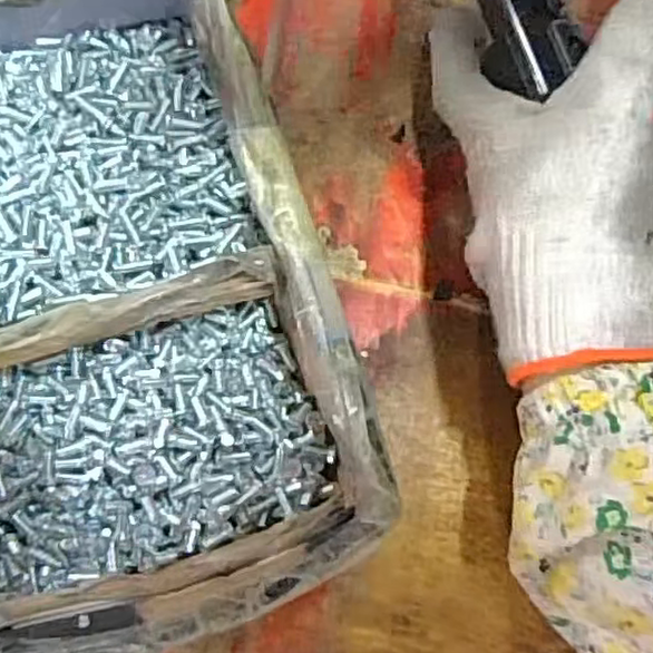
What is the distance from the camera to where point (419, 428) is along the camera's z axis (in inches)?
12.23

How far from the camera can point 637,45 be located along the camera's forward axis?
279 mm

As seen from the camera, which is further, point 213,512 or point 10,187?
point 10,187

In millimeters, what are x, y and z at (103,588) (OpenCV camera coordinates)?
(-71, 82, 227)

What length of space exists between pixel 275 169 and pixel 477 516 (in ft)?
0.52

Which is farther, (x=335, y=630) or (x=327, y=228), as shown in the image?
(x=327, y=228)

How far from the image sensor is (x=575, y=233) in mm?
258

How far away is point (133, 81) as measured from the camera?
30.8 centimetres

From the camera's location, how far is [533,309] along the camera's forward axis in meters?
0.26

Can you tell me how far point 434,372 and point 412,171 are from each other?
97 millimetres

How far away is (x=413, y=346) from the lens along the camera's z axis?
32.3cm

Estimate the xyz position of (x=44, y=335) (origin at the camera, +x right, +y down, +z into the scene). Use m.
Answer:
(-0.102, 0.003, 0.252)

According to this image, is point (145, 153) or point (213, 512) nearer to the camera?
point (213, 512)

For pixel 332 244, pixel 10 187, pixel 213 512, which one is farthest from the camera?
pixel 332 244

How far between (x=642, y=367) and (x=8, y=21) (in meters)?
0.28

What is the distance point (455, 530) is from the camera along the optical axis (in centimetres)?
29.9

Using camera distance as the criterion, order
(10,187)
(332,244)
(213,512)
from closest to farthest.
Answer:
1. (213,512)
2. (10,187)
3. (332,244)

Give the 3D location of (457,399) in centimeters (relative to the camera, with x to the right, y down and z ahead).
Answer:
(5.3, 3.0, 31.8)

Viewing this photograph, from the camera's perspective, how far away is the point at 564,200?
0.26m

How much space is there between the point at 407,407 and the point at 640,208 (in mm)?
114

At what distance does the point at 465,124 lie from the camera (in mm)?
306

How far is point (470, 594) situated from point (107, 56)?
267mm

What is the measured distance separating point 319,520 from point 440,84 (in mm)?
197
